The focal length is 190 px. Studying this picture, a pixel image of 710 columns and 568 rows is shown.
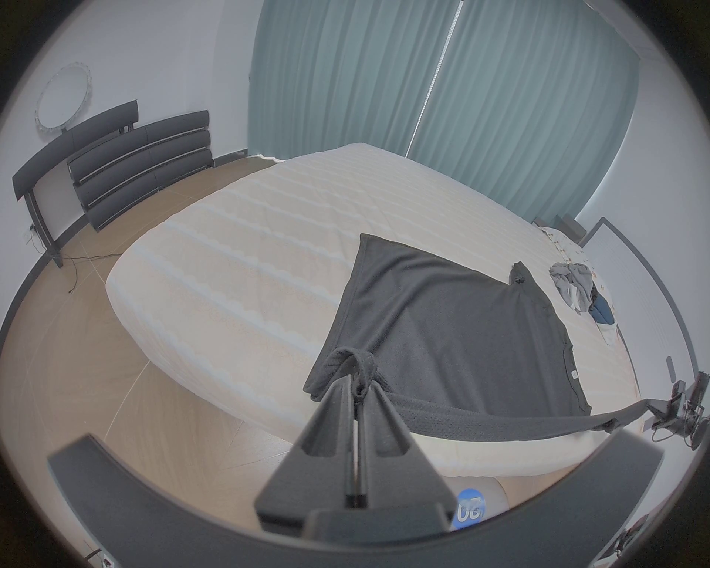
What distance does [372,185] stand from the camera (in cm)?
58.9

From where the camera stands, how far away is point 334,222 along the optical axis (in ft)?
1.266

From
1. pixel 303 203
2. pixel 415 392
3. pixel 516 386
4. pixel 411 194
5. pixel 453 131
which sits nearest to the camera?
pixel 415 392

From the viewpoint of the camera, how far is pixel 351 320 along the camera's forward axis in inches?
9.52

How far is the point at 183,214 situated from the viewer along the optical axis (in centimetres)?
29.6

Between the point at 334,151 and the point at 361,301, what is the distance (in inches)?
34.43

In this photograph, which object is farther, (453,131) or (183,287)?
(453,131)

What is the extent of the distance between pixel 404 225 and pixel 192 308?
0.448m

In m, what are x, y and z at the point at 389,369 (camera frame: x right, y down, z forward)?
(0.042, 0.098, 0.208)

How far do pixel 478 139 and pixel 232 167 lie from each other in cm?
226.2

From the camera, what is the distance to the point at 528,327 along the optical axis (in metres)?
0.315

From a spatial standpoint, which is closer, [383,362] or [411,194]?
[383,362]

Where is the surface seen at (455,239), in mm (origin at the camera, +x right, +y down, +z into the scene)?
(280, -124, 483)

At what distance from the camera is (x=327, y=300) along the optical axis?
0.848 feet

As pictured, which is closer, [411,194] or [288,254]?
[288,254]

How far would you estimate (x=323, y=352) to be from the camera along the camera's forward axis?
0.690 ft

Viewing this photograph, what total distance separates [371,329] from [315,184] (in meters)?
0.444

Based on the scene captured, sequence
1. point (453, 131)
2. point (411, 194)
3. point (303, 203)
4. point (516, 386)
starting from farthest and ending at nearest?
point (453, 131) → point (411, 194) → point (303, 203) → point (516, 386)

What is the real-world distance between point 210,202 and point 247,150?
2.252 metres

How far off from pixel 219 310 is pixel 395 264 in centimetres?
27.6

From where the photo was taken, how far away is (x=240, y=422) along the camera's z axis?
0.435 meters

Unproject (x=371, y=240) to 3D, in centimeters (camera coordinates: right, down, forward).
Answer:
(3.4, -8.2, 35.7)

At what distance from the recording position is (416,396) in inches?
7.30
